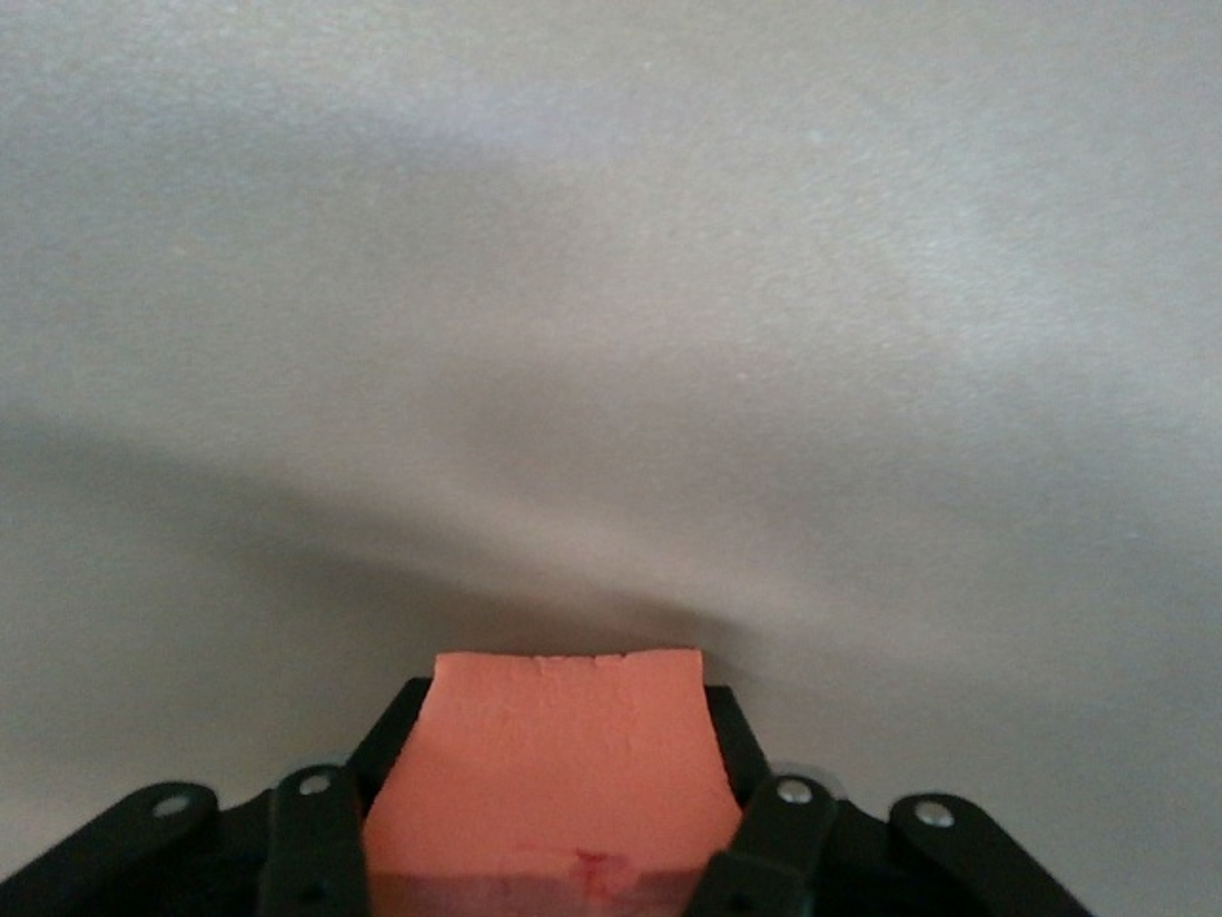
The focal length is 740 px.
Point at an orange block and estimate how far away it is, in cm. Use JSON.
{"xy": [554, 776], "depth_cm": 11.9}
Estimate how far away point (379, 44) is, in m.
0.118
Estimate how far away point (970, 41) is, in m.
0.120
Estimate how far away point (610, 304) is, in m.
0.130
